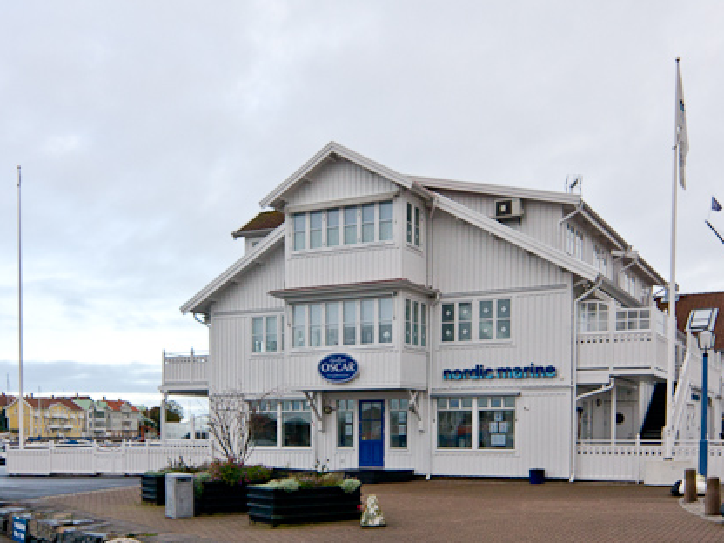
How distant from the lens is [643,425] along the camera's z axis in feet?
88.1

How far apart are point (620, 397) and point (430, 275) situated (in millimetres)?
7897

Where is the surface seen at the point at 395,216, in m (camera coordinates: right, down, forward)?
(1.00, -1.60, 24.91)

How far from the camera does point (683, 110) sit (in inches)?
919

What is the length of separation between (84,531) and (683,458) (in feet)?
48.0

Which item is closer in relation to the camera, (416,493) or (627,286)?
(416,493)

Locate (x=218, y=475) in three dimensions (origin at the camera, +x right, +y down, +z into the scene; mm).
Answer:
(-2842, 4051, 16711)

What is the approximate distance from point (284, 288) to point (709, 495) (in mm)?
15764

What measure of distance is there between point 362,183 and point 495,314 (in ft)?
18.2

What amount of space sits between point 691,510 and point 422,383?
35.4ft

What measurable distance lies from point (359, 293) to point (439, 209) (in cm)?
365

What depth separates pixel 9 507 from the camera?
1922 centimetres

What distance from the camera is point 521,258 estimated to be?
81.7ft

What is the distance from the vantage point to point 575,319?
23.8 meters

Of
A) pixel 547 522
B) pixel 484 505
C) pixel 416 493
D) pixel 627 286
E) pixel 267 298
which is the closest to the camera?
pixel 547 522

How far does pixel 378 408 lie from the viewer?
2637 centimetres

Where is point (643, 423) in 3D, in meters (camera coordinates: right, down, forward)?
(8.92, 4.84, 26.88)

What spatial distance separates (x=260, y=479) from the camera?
17011 mm

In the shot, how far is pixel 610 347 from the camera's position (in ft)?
76.7

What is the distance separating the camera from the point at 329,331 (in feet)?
85.1

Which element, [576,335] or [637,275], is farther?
[637,275]

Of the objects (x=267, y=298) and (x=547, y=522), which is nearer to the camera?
(x=547, y=522)

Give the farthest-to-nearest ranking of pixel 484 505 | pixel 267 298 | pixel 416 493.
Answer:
pixel 267 298, pixel 416 493, pixel 484 505
